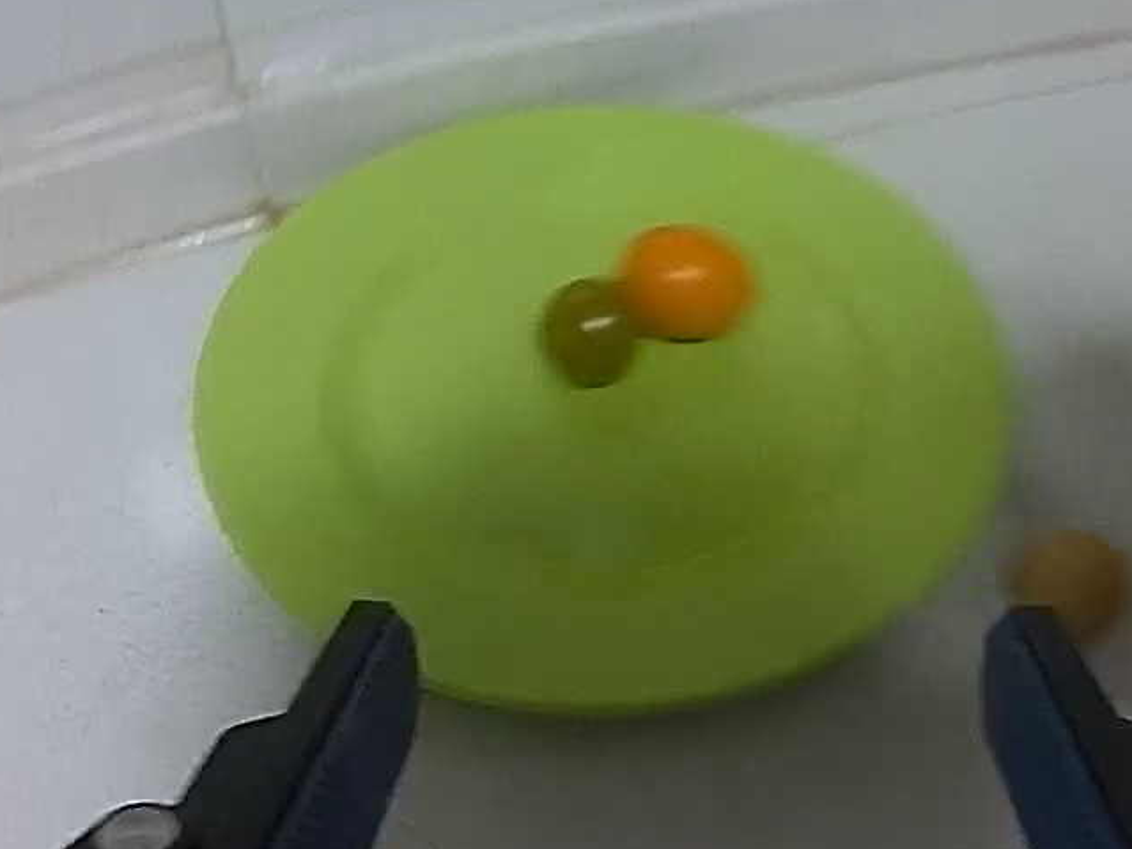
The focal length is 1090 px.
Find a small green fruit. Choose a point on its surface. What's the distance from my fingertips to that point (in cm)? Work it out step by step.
Where the fingertips would meet: pixel (698, 629), depth: about 13.1 cm
Small green fruit: pixel (590, 334), depth: about 28.6 cm
Ahead = object depth - fingertip depth = 28.6 - 13.1 = 15.5 cm
Right of the fingertips: about -2.9 cm
Down from the fingertips: about -3.8 cm
Straight-line distance = sqrt(ahead^2 + right^2 + down^2) = sqrt(15.5^2 + (-2.9)^2 + (-3.8)^2) = 16.2 cm
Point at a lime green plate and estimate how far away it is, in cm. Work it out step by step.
Position in the image: (360, 454)
Edges: (190, 412), (1012, 412)
Apparent size = 1012 - 190 = 822 px
Physical size: about 21.5 cm
Distance from the camera = focal length * physical size / apparent size = 1090 * 21.5 / 822 = 28.5 cm
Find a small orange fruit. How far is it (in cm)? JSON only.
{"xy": [691, 280], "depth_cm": 29.3}
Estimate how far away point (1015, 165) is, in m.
0.39
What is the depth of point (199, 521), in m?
0.26
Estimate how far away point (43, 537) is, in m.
0.25
